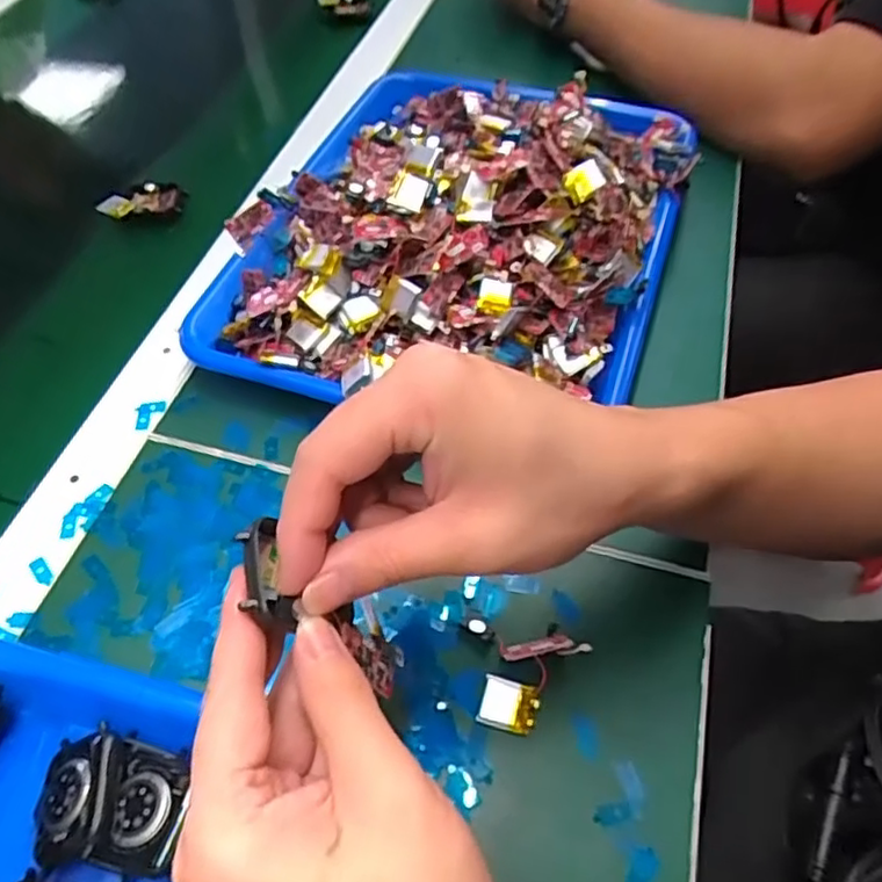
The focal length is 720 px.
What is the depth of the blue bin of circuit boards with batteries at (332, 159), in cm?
45.5
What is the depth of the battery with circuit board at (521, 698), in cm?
30.8
